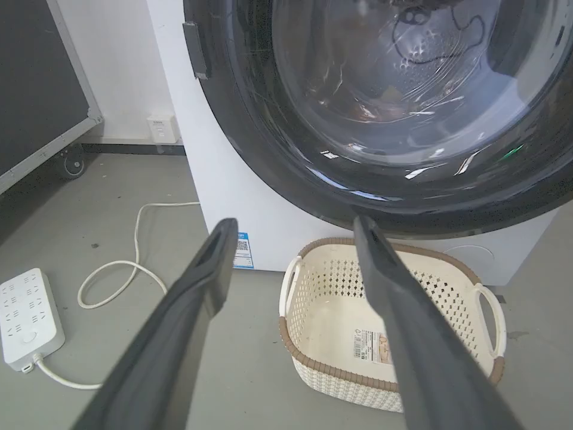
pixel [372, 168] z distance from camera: 41 cm
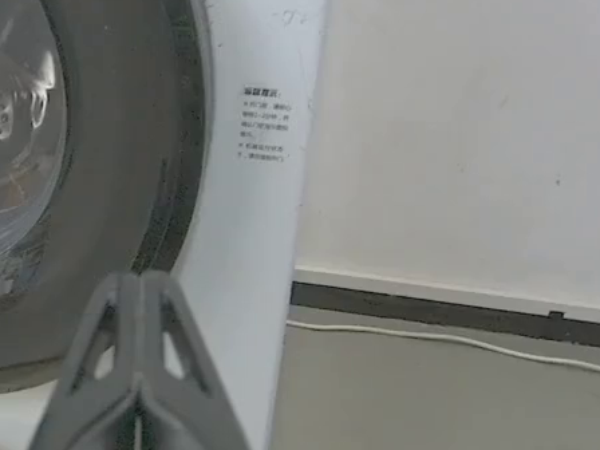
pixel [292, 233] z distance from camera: 45 cm
